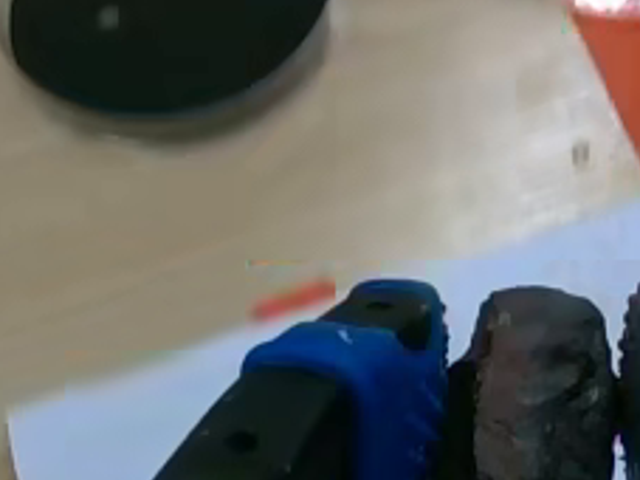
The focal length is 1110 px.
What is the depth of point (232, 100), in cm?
27.5
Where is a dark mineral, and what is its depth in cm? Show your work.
Pixel: (522, 475)
Endpoints: (445, 417), (613, 455)
Apparent span = sqrt((613 - 445)^2 + (455 - 417)^2) = 172 px
Real span: about 2.2 cm
Depth = focal length * real span / apparent span = 1110 * 2.2 / 172 = 14.2 cm
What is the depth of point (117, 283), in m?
0.262
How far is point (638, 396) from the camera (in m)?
0.142
